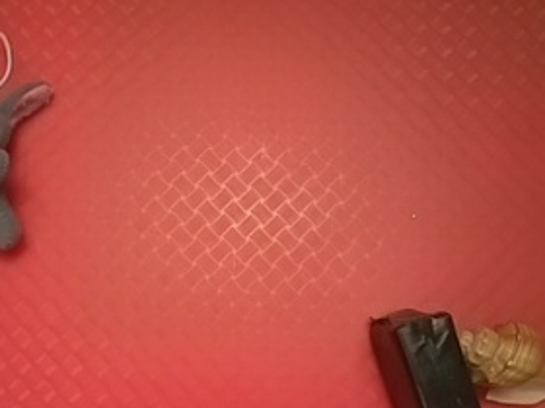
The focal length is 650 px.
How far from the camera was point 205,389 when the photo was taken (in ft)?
0.936

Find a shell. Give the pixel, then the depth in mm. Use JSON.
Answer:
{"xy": [516, 360], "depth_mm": 280}

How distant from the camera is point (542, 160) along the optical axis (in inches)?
12.94

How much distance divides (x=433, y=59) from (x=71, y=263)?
0.665 feet

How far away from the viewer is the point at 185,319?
29.2 cm

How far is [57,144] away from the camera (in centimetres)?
31.0

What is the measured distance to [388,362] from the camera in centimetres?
27.9

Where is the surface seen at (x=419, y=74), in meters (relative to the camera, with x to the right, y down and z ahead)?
(0.072, -0.063, 0.335)

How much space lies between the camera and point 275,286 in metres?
0.299

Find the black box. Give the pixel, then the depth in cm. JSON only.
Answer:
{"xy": [427, 372], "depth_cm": 25.9}

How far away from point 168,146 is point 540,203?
18.0 centimetres

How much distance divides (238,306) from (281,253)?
0.032 meters

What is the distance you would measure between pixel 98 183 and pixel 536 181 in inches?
8.28

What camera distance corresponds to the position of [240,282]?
29.9cm

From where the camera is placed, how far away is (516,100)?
33.6 cm

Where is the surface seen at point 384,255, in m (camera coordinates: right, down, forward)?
(0.053, 0.024, 0.309)
